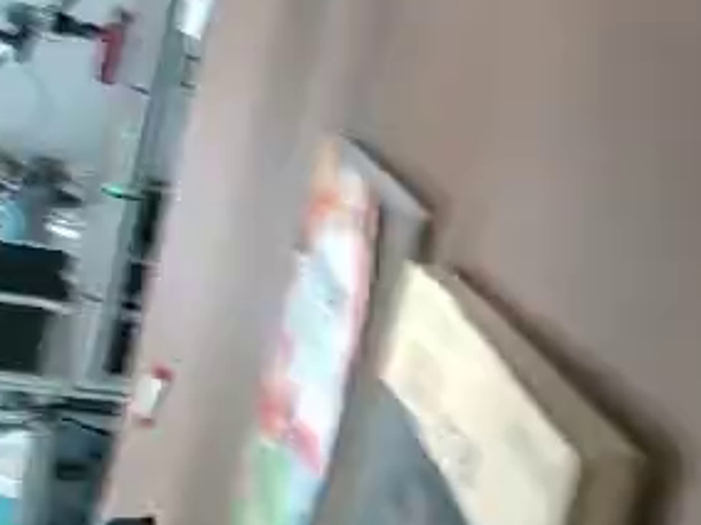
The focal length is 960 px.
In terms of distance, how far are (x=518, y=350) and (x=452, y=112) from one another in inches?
5.51

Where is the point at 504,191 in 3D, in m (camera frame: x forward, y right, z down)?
(0.344, 0.056, -0.026)

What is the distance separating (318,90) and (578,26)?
360 mm

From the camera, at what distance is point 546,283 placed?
301 millimetres

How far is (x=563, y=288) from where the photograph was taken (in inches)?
11.42

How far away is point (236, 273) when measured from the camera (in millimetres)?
812

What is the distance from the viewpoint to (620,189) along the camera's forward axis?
0.876 feet

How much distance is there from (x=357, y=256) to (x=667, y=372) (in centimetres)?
22.8

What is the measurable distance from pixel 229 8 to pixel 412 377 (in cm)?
94.2

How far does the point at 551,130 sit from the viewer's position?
31.5 cm

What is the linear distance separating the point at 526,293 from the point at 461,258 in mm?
58

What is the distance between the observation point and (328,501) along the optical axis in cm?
45.7

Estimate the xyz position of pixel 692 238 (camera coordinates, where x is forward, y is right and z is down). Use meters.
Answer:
(0.231, 0.085, -0.006)

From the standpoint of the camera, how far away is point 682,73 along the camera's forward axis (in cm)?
24.6

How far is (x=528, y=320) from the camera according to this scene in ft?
1.013

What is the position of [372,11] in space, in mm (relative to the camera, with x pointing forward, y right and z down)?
(559, 14, -148)

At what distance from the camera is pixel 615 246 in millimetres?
265

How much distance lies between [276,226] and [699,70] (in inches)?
19.08
